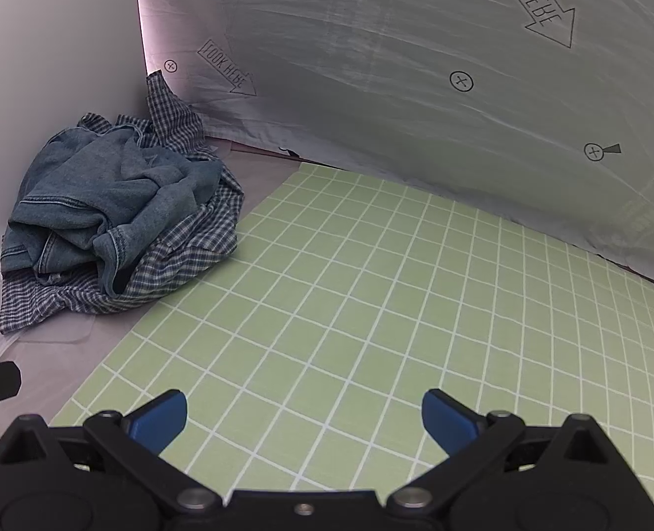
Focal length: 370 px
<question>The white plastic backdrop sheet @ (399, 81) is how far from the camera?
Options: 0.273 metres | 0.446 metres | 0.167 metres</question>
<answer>0.446 metres</answer>
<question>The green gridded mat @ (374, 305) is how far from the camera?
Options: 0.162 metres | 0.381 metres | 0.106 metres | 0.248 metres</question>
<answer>0.381 metres</answer>
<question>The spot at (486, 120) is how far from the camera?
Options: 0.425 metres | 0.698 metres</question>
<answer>0.425 metres</answer>
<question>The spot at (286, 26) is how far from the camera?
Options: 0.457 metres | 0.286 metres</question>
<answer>0.457 metres</answer>
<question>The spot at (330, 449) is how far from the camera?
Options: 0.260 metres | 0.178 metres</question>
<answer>0.260 metres</answer>
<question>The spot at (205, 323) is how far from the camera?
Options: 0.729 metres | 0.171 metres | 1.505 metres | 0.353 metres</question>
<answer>0.353 metres</answer>
